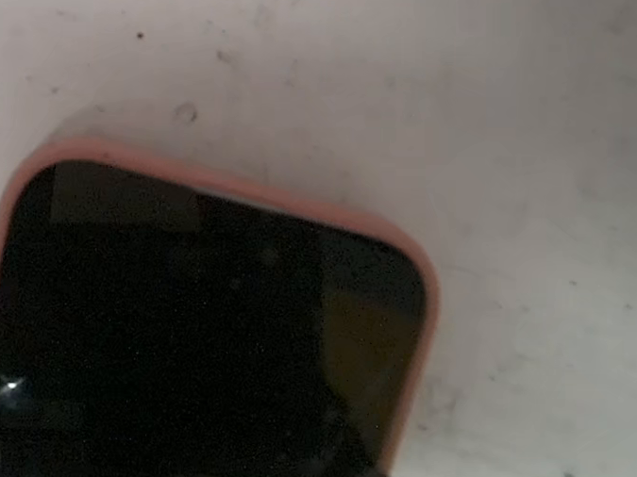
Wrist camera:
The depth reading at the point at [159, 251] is 10.5 cm.
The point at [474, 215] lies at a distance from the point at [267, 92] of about 4.3 cm.
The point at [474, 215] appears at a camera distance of 12.8 cm.
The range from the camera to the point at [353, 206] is 12.1 cm.
